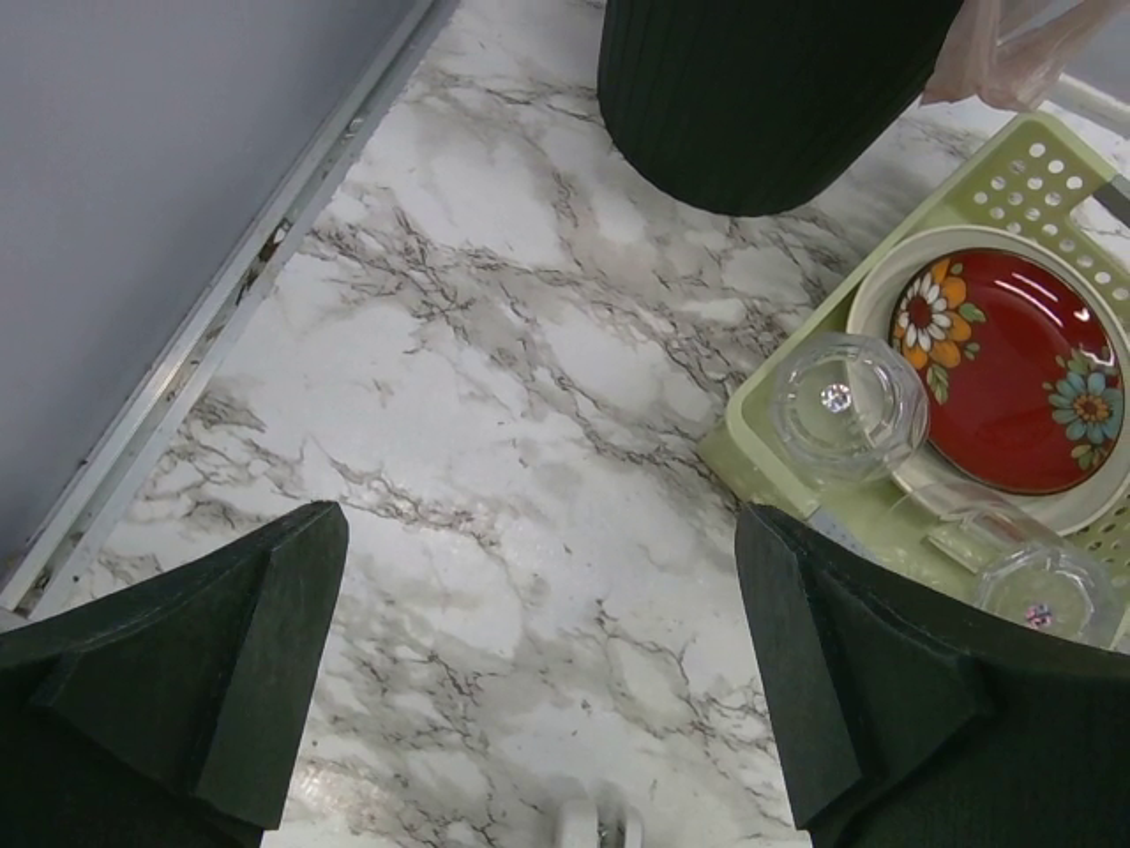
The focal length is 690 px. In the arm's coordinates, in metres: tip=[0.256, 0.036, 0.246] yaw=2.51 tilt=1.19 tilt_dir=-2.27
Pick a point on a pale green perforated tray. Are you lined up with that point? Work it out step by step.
Pale green perforated tray: at (1026, 181)
Spot straight below the gripper: (492, 599)
Gap right in the image: about 0.324 m
Gap up in the image: about 0.253 m
Image right, in the arm's axes = (cos(yaw), sin(yaw)) = (cos(2.51), sin(2.51)) = (-0.807, 0.590)
Image up, in the arm's axes = (-sin(yaw), cos(yaw)) = (-0.590, -0.807)
Move = gap right * image right + gap up * image up = 0.324 * (-0.807, 0.590) + 0.253 * (-0.590, -0.807) = (-0.411, -0.013) m
New position = tip + move = (0.256, 0.036) + (-0.411, -0.013) = (-0.155, 0.023) m
Distance to move = sqrt((-0.411)^2 + (-0.013)^2) = 0.411 m
Lined up (within 0.02 m)? 0.411 >= 0.02, so no
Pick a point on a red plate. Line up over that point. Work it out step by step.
Red plate: at (1010, 352)
Spot straight below the gripper: (492, 599)
Gap right in the image: about 0.322 m
Gap up in the image: about 0.153 m
Image right, in the arm's axes = (cos(yaw), sin(yaw)) = (cos(2.51), sin(2.51)) = (-0.807, 0.590)
Image up, in the arm's axes = (-sin(yaw), cos(yaw)) = (-0.590, -0.807)
Move = gap right * image right + gap up * image up = 0.322 * (-0.807, 0.590) + 0.153 * (-0.590, -0.807) = (-0.350, 0.067) m
New position = tip + move = (0.256, 0.036) + (-0.350, 0.067) = (-0.094, 0.103) m
Distance to move = sqrt((-0.350)^2 + 0.067^2) = 0.356 m
Lined up already (within 0.02 m)? 0.356 >= 0.02, so no
